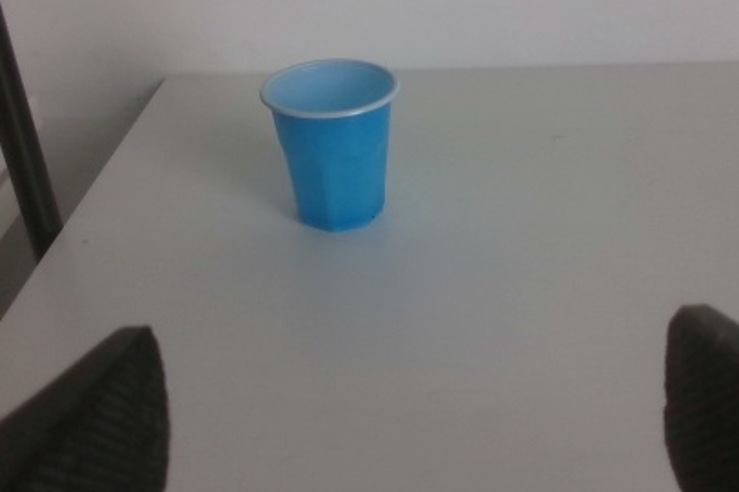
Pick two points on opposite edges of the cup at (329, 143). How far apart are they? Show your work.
Physical span ≈ 9.5 cm
Endpoints: (329, 60), (329, 231)
Apparent span = 231 − 60 = 171 px
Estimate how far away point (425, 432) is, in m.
0.318
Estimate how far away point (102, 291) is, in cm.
40.7
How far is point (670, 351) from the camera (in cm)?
11.5
